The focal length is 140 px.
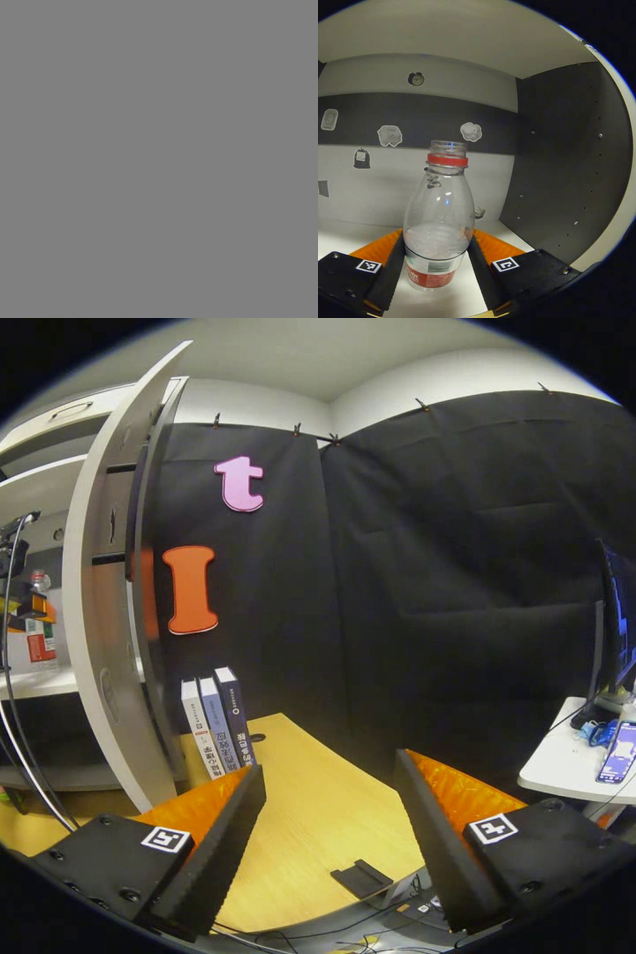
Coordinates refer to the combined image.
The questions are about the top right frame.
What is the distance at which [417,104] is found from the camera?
0.24 metres

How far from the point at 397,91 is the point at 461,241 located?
0.977 ft

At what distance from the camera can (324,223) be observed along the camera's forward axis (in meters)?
0.15

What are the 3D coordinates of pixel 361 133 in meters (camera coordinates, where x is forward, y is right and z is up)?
(0.203, -0.218, 0.059)

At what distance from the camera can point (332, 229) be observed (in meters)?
0.15

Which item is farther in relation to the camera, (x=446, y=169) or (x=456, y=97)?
(x=456, y=97)

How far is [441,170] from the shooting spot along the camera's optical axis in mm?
93

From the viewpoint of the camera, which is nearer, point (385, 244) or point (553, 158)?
point (385, 244)

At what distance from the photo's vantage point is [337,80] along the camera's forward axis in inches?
5.62

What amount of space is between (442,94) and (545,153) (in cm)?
25.8

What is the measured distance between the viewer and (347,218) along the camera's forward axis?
0.21 m

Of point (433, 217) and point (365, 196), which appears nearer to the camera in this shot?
point (433, 217)

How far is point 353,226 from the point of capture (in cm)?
20.7

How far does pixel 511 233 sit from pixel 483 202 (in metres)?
0.13

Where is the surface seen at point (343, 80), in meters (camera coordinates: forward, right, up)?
(0.151, -0.261, 0.203)

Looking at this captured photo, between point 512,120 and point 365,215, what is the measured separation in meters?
0.46

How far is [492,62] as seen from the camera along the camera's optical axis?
10.37 inches
